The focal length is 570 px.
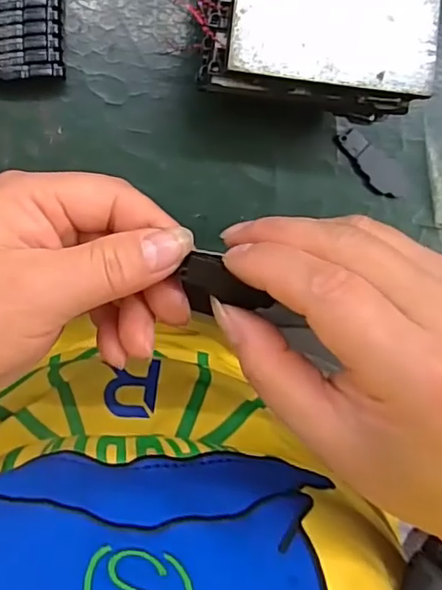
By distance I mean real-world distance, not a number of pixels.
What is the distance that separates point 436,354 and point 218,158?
0.438ft

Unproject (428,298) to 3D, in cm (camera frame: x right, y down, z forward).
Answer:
(6.1, -0.1, 18.8)

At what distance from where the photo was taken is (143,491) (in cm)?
24.4

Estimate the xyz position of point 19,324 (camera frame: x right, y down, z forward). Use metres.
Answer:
(-0.065, 0.009, 0.181)

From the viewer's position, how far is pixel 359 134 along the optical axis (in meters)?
0.275

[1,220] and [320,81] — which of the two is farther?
[320,81]

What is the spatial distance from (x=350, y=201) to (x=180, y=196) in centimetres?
8.1

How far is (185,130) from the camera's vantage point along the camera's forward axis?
0.261 m

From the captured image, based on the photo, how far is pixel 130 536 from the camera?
8.99 inches

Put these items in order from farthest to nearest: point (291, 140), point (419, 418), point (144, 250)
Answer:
point (291, 140) → point (144, 250) → point (419, 418)

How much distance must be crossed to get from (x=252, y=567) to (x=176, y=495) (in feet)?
0.118

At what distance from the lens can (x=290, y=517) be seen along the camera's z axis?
0.253 metres

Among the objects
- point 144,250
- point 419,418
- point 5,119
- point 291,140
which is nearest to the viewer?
point 419,418

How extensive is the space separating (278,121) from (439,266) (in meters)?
0.107

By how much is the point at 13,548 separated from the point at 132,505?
0.046 metres

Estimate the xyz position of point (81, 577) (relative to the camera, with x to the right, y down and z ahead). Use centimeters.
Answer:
(-4.9, 9.3, 21.3)

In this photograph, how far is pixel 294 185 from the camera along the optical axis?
274 millimetres

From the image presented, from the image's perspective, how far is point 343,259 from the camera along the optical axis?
19.3 cm

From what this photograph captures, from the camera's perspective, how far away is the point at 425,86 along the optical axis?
0.218m

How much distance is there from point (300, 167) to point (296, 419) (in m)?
0.122

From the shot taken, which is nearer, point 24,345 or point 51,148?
point 24,345

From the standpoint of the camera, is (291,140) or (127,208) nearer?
(127,208)

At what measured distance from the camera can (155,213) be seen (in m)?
0.205
